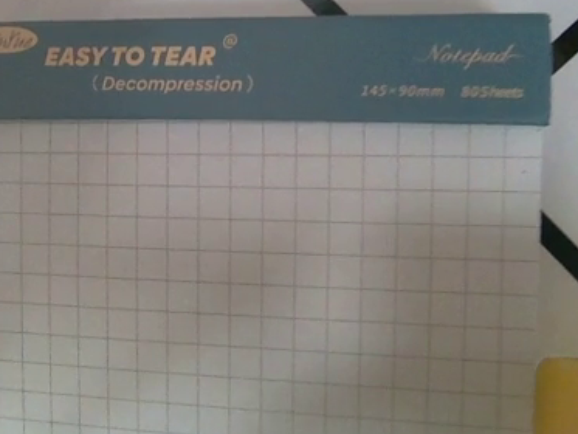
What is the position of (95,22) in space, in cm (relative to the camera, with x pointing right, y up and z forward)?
(-3.3, 3.3, 9.8)

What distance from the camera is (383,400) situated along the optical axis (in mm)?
105

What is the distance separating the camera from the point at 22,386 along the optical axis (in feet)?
0.350

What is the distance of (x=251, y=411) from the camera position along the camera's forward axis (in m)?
0.106

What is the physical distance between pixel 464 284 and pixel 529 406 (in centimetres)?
2.2

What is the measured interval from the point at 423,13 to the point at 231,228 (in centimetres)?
4.8

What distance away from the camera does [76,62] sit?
0.099 m

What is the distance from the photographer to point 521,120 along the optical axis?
0.097m

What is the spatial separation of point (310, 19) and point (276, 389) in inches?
2.41

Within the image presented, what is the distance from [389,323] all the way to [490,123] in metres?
0.035

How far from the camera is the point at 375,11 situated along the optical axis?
104 mm

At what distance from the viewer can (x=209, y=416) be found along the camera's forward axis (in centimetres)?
10.7

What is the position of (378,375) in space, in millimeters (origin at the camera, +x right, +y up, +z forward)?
(14, -26, 104)

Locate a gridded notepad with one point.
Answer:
[254,287]

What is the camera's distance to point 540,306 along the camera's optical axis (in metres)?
0.109
